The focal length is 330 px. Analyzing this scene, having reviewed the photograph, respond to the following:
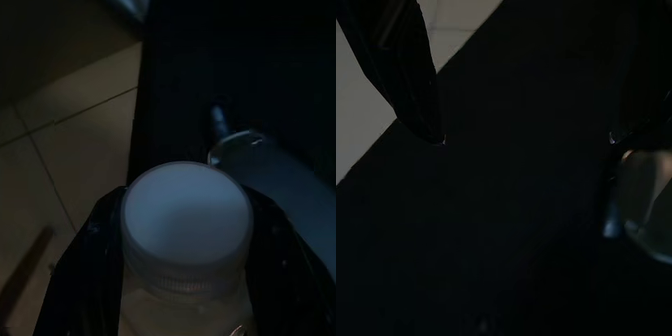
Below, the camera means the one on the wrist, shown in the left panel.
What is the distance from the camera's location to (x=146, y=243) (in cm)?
8.1

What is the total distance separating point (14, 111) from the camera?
2.335 ft

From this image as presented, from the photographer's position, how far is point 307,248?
0.078m

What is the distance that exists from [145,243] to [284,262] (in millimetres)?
33

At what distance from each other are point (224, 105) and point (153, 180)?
0.557 m

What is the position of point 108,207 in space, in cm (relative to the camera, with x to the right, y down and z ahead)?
(-1.6, 1.1, 9.0)

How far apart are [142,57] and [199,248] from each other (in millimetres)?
597

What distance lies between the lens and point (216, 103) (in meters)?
0.629

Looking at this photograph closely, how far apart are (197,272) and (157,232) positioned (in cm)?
1.4

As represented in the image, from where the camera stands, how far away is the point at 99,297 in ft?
0.240

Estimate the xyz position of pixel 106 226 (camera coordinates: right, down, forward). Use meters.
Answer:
(-0.016, 0.015, 0.083)

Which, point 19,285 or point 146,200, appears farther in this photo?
point 19,285

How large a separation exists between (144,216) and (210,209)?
0.018 m

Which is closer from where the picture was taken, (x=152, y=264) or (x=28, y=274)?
(x=152, y=264)

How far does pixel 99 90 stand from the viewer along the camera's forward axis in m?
0.662

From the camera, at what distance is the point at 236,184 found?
0.305ft

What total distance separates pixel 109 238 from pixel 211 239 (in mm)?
25

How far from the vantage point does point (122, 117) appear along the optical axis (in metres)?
0.670

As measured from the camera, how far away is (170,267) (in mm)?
79

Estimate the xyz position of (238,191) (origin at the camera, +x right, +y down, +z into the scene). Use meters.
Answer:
(0.019, 0.006, 0.091)

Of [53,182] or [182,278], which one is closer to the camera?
[182,278]
